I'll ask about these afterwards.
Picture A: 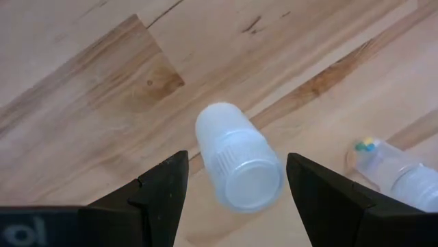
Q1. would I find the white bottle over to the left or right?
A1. Right

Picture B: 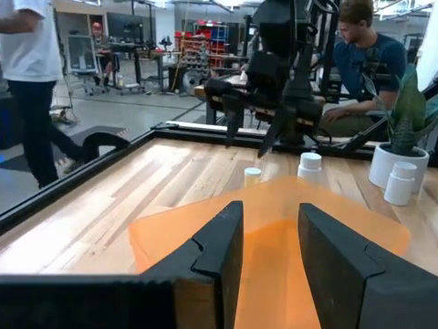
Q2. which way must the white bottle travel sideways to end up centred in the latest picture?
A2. Left

